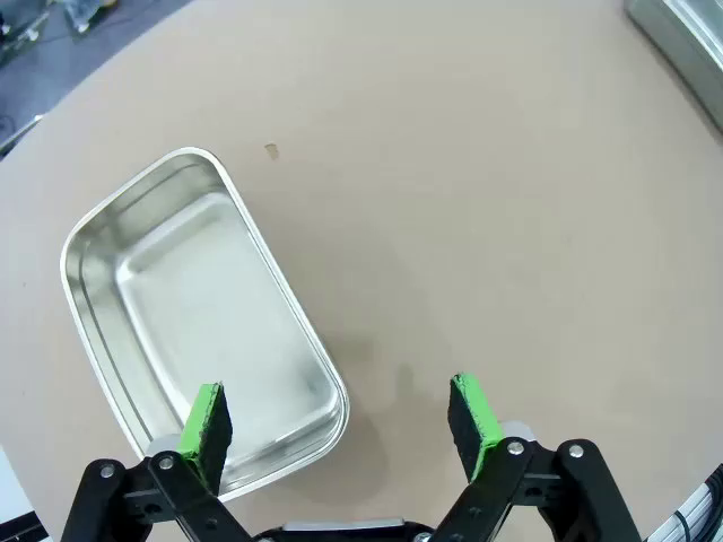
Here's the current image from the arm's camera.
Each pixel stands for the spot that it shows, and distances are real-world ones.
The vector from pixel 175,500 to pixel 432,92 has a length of 10.8 inches.
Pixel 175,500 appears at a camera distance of 3.0 inches.
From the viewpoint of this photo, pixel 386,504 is 9.2 inches away.
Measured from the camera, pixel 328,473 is 9.3 inches away.
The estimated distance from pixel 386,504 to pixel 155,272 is 8.6 inches.
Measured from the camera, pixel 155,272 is 10.2 inches away.
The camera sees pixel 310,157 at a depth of 10.3 inches.
